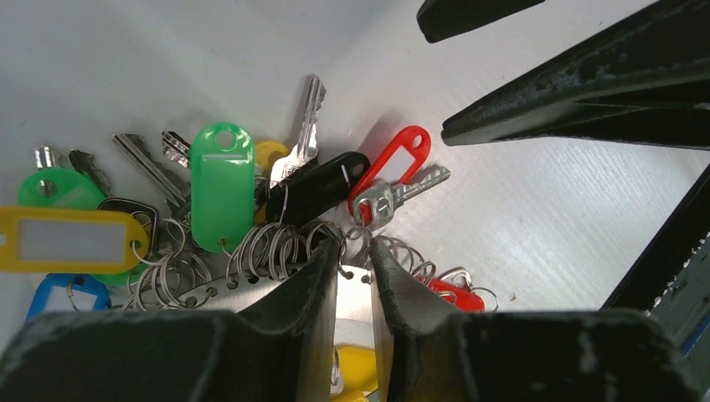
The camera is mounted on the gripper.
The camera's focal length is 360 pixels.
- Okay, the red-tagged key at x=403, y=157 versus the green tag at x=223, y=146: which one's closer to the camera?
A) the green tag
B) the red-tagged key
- A)
